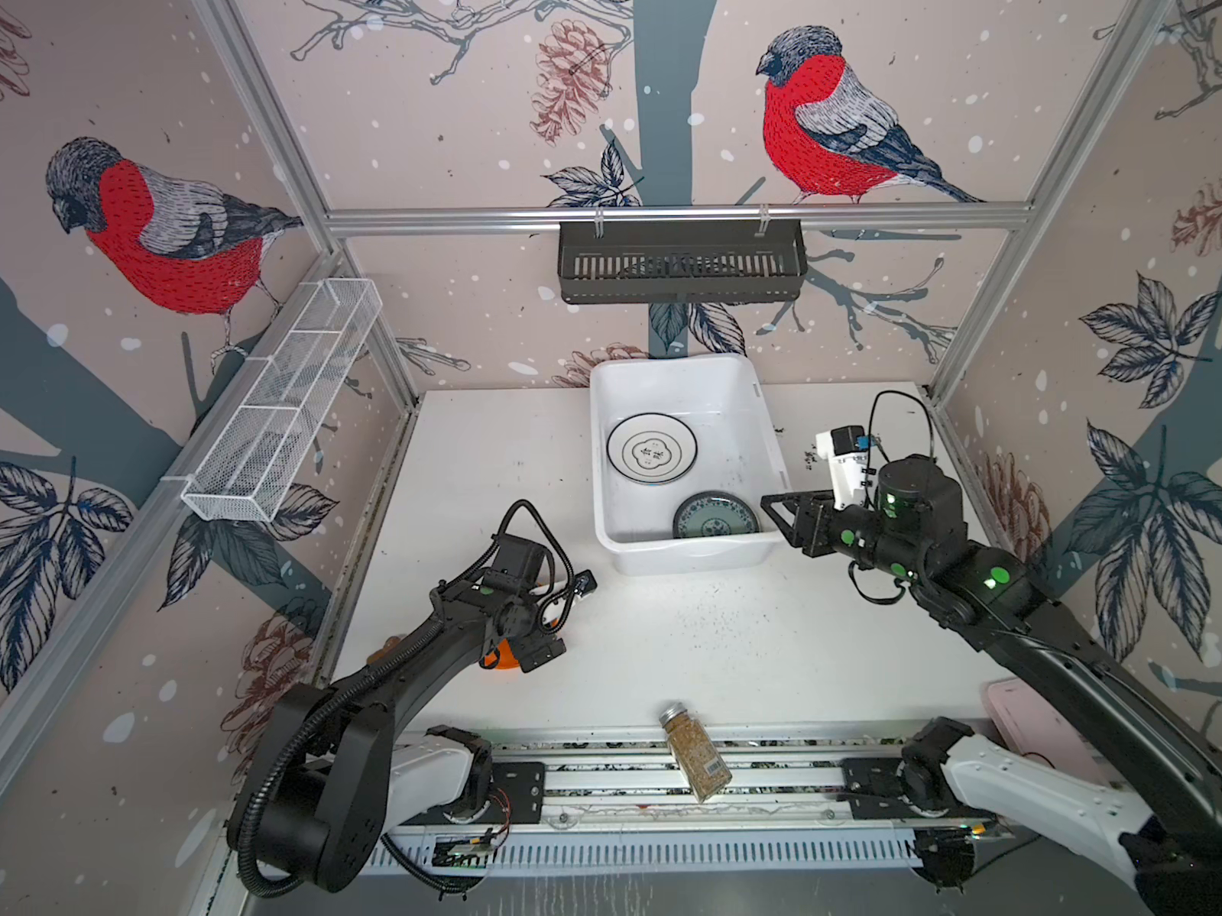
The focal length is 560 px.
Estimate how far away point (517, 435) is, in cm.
118.1
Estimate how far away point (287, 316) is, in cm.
85.6
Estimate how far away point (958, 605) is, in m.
0.487
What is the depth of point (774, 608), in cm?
91.6
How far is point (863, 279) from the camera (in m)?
1.077
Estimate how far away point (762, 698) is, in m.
0.837
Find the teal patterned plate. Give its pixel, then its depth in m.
(711, 513), 1.019 m
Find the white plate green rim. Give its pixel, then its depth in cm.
(645, 448), 111.1 cm
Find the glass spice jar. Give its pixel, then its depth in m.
(707, 773), 0.723 m
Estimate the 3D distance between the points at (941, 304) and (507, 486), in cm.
92.4
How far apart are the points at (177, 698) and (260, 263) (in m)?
0.599
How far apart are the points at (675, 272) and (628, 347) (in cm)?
20.2
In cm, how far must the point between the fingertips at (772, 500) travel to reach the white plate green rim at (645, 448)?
43.9
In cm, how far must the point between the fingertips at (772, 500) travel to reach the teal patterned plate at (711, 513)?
31.9
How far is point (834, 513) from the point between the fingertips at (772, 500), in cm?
10.4
